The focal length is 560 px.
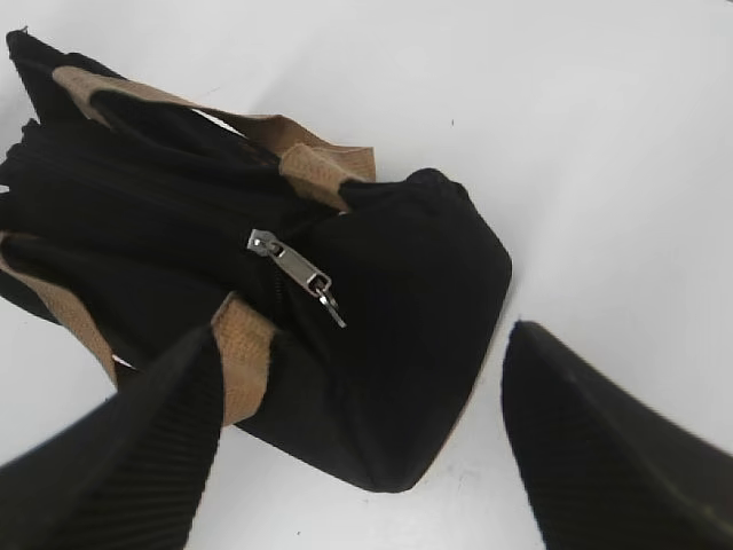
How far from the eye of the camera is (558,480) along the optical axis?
94 mm

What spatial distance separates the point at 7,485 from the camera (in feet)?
0.220

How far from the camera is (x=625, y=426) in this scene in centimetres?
8.0

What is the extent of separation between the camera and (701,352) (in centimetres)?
32.0

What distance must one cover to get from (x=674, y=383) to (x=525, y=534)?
4.72 inches

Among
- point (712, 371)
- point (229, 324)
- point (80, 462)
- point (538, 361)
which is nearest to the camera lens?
point (80, 462)

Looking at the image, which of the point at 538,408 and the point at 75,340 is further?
the point at 75,340

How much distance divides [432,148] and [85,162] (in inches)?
8.87

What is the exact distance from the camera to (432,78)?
395 mm

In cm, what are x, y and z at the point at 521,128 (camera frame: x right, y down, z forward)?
(10.1, -8.3, 37.3)

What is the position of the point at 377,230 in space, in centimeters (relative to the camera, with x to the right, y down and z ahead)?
(0.3, -0.9, 20.7)

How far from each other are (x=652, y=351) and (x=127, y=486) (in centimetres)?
31.9

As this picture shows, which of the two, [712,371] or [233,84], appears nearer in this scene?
[712,371]

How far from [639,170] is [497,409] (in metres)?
0.172

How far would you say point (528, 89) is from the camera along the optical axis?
378 millimetres

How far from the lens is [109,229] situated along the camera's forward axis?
0.709 feet

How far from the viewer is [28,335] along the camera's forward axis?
0.420 meters

